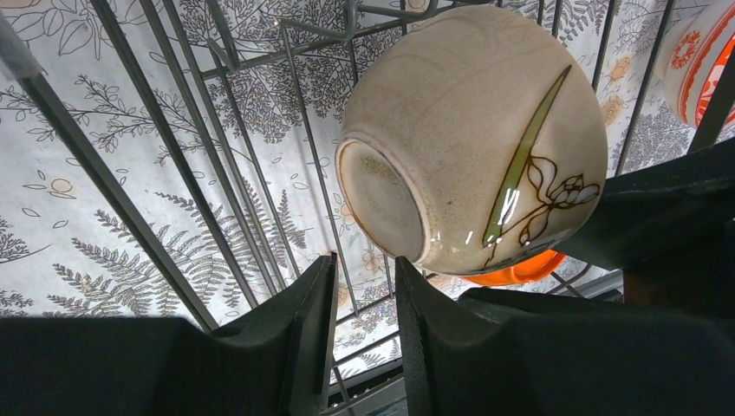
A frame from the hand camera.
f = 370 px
How far away does point column 330, row 159 sit from the point where this was shot?
[A] 16.3 cm [B] 32.9 cm [C] 23.2 cm
Answer: C
How far away does point column 152, row 310 sit from the point where this was shot?
[A] 61.7 cm [B] 23.1 cm [C] 37.7 cm
Answer: B
How far away does point column 119, row 106 sit from the point where this was shot?
[A] 16.9 cm [B] 27.8 cm
Answer: A
How far away does point column 318, row 359 sit from the point where this was shot?
[A] 1.0 cm [B] 4.6 cm [C] 9.9 cm [D] 2.1 cm
Answer: C
How far away does point column 159, row 190 sit from the point where this was shot?
[A] 19.6 cm [B] 40.2 cm
Answer: A
